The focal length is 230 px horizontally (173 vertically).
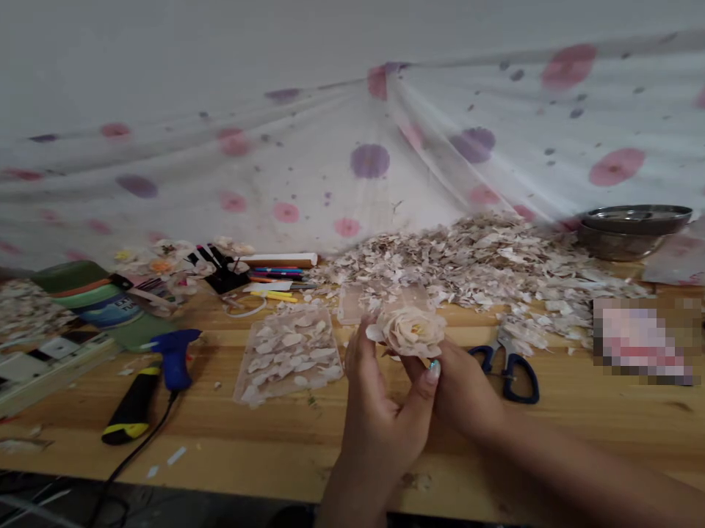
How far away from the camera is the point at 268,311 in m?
0.522

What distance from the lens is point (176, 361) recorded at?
1.218 ft

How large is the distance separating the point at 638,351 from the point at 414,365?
33.8cm

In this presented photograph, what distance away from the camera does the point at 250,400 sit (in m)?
0.322

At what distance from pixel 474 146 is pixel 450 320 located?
47.9 cm

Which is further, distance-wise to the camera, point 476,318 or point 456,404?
point 476,318

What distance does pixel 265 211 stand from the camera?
26.03 inches

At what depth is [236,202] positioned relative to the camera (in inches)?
25.79

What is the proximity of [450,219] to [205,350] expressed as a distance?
2.181ft

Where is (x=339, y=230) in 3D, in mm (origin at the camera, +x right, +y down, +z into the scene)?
(-34, -128, 663)

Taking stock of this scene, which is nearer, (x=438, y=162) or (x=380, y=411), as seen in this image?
(x=380, y=411)

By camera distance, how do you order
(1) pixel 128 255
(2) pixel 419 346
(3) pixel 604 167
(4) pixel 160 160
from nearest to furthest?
(2) pixel 419 346 < (1) pixel 128 255 < (3) pixel 604 167 < (4) pixel 160 160

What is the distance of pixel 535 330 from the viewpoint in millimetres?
344

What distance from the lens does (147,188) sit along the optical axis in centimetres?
66.7

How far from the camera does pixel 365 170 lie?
0.547 m

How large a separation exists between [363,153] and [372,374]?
56.6 cm

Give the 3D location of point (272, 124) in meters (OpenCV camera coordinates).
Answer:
(-0.170, -0.398, 0.508)

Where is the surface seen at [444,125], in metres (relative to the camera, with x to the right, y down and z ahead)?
(0.187, -0.374, 0.460)

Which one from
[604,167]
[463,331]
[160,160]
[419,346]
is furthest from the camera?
[160,160]

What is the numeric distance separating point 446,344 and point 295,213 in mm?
583

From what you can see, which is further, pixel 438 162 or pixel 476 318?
pixel 438 162

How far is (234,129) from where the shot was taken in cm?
52.5

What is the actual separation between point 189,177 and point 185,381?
2.022 ft
